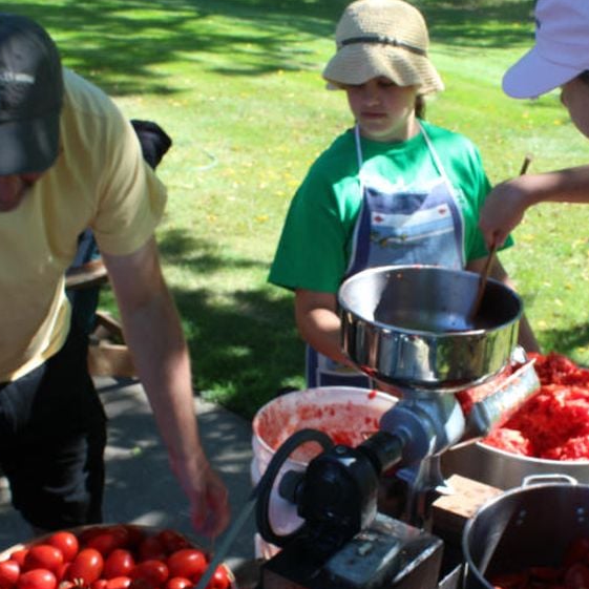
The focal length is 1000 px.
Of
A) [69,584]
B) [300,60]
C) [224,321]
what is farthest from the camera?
[300,60]

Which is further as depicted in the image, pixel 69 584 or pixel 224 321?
pixel 224 321

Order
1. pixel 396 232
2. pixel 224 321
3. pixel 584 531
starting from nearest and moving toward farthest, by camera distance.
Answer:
pixel 584 531, pixel 396 232, pixel 224 321

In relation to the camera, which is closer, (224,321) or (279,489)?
(279,489)

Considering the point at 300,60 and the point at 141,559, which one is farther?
the point at 300,60

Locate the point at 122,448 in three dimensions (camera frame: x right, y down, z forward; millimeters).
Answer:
(-759, 681, 4414)

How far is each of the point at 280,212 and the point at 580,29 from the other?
6.33 meters

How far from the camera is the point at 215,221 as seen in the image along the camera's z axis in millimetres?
7552

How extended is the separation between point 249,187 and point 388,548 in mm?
7031

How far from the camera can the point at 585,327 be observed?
18.8 feet

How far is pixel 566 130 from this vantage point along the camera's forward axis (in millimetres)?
10652

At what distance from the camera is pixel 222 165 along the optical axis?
29.7ft

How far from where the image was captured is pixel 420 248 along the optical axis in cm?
282

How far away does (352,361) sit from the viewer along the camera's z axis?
1.73 m

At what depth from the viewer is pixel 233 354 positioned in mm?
5317

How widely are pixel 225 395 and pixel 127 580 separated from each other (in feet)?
8.62

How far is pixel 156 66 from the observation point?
41.8 feet

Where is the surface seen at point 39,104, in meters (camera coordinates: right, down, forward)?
(-0.48, -0.36, 1.93)

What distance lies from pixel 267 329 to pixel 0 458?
9.95 feet

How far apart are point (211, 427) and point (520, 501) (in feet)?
9.59

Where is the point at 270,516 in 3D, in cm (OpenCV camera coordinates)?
(-4, 36, 160)

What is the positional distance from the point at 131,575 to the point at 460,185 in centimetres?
145

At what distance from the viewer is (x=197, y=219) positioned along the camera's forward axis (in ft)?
24.8
